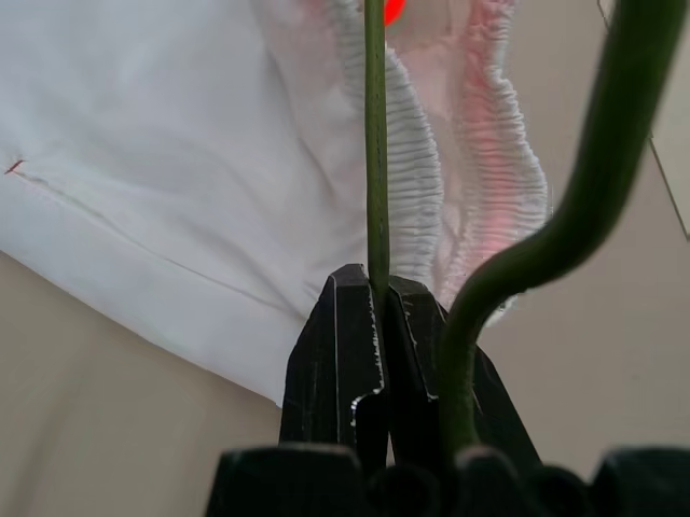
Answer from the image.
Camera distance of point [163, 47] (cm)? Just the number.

20.6

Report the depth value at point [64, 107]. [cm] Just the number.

18.7

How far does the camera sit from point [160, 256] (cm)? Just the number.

18.4

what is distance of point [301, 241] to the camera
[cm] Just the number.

19.5

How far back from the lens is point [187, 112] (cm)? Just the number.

20.0

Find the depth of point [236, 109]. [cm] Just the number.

20.4

